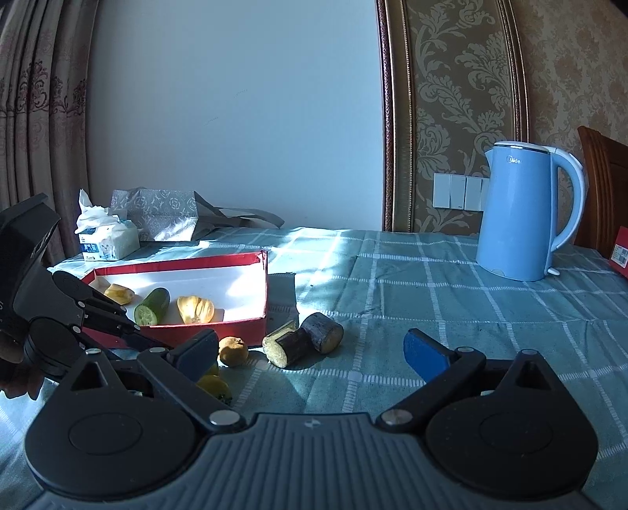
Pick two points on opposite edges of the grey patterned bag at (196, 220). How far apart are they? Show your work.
True size ~ 10.3 cm
Edges: (195, 240), (198, 194)
Size in the image = sqrt((198 - 195)**2 + (240 - 194)**2) = 46 px
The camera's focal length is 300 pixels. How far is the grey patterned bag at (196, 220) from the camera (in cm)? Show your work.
Distance = focal length * true size / size in the image = 300 * 10.3 / 46 = 67.2 cm
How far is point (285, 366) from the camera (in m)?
0.258
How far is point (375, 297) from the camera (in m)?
0.386
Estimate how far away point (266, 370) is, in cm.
26.2
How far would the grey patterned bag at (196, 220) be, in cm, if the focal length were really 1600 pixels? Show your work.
Distance = focal length * true size / size in the image = 1600 * 10.3 / 46 = 358.3 cm
